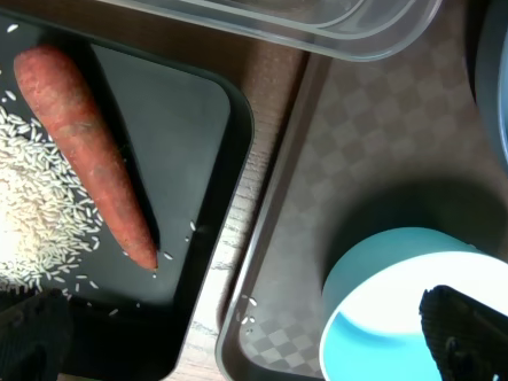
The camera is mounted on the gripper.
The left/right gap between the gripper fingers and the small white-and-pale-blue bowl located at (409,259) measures 8.2cm right.
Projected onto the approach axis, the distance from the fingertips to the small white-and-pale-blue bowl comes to 7.4cm.
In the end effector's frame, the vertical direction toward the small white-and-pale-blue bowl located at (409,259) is down.
